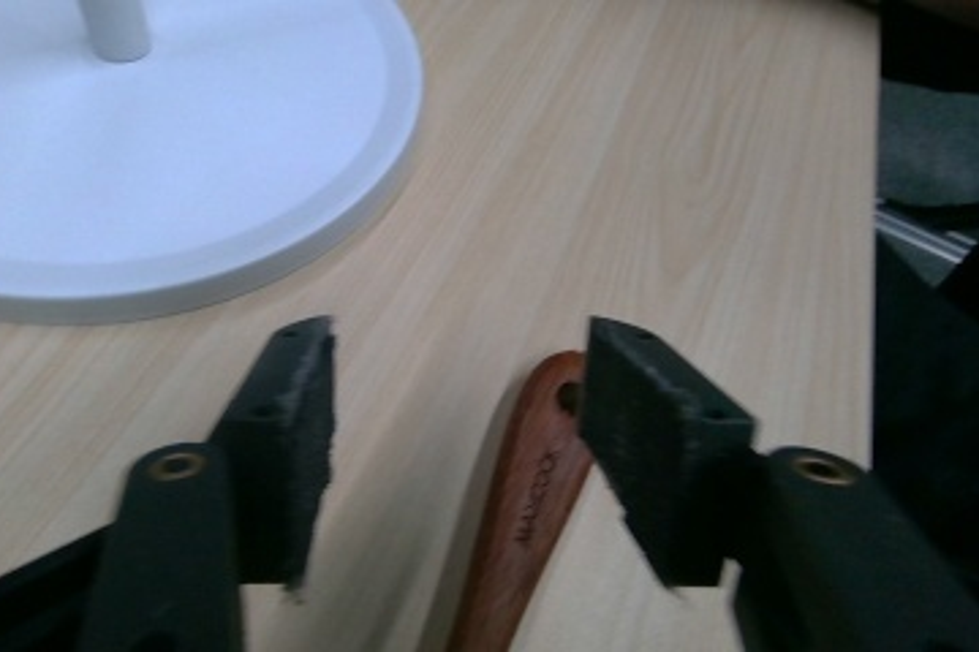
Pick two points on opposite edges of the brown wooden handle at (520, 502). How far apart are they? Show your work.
Physical size ≈ 1.9 cm
Edge pixels: (490, 494), (568, 517)
Apparent size = √((568 - 490)² + (517 - 494)²) = 81 px
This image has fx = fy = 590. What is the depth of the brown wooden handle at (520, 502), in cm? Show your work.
Distance from the camera = focal length × physical size / apparent size = 590 × 1.9 / 81 = 13.8 cm
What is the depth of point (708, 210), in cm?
21.7
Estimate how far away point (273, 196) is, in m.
0.179
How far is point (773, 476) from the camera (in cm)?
6.5
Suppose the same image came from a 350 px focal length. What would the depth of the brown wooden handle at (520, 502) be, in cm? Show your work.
Distance from the camera = focal length × physical size / apparent size = 350 × 1.9 / 81 = 8.2 cm
